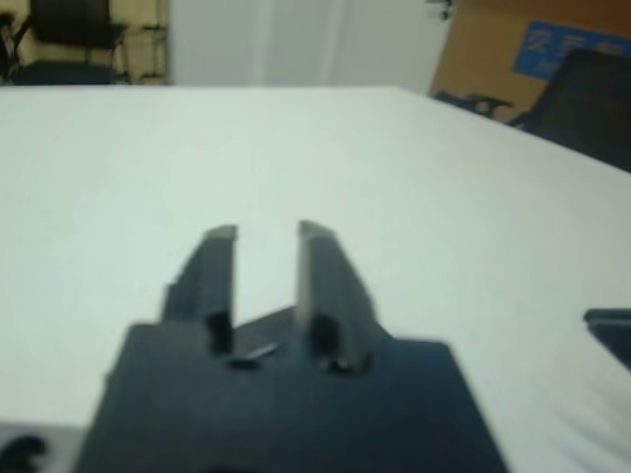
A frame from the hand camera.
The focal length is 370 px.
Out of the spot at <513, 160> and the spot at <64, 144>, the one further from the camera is the spot at <513, 160>.
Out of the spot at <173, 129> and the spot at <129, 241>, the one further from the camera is the spot at <173, 129>.
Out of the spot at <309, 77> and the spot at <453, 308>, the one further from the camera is the spot at <309, 77>.
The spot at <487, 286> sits 27.3 centimetres from the camera.
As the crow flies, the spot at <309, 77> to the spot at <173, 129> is 309.0 centimetres.
